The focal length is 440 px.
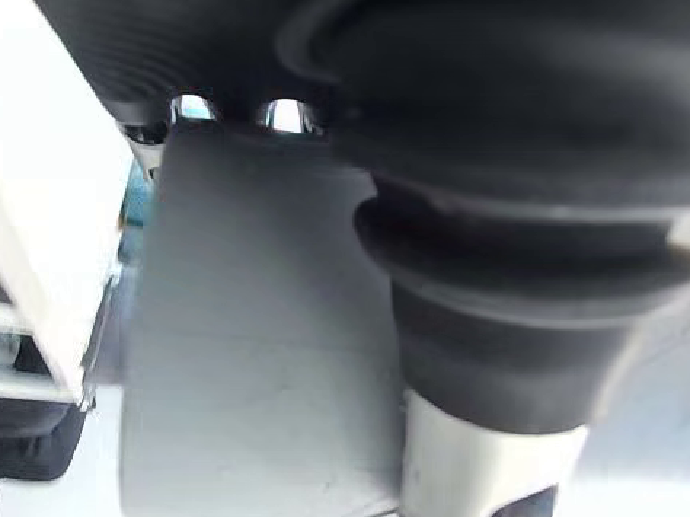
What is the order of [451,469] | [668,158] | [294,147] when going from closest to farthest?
[668,158]
[451,469]
[294,147]

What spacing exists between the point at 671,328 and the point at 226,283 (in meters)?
0.088

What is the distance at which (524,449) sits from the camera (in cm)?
6.3

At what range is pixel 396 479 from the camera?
0.268ft

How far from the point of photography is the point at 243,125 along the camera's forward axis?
0.090 m

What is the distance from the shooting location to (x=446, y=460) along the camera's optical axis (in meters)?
0.068

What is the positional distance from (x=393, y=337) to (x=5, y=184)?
1.209ft

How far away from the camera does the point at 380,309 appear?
0.079 metres

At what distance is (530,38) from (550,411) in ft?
0.152

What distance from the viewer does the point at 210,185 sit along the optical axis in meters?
0.082

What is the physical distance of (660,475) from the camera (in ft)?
0.301

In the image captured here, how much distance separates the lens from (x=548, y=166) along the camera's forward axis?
0.045m

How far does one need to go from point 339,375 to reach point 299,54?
0.052 m

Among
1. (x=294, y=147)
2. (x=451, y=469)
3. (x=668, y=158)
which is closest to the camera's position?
(x=668, y=158)

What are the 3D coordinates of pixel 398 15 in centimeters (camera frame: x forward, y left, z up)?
(4.8, -0.6, 2.6)

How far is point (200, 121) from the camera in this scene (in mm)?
89

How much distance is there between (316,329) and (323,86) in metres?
0.043

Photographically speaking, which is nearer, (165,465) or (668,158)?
(668,158)

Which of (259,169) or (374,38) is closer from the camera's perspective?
(374,38)

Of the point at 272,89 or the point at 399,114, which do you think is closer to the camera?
the point at 399,114

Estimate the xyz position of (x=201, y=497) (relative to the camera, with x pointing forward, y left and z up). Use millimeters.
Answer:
(77, 25, -42)

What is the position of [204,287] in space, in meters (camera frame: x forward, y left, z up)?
(0.078, 0.025, -0.005)

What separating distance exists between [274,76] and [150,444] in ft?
0.216
